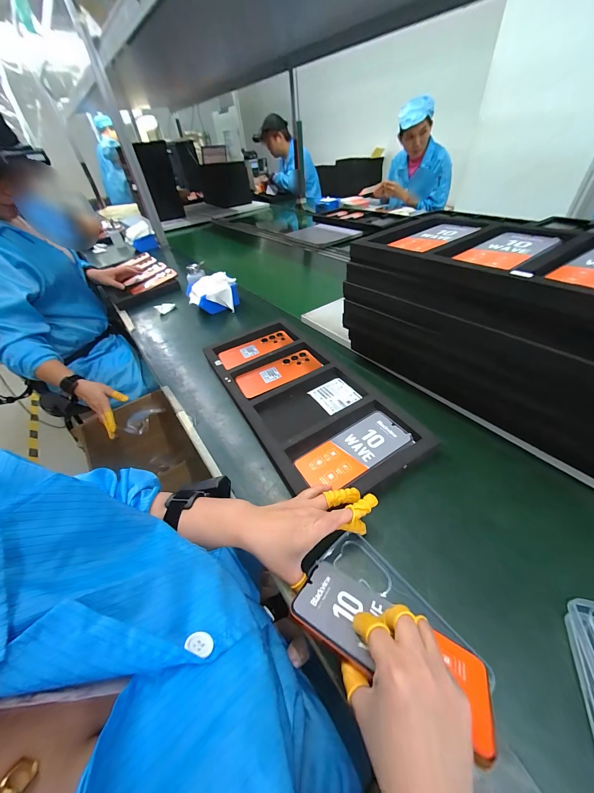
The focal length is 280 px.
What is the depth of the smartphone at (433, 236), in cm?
46.6
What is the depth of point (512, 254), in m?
0.39
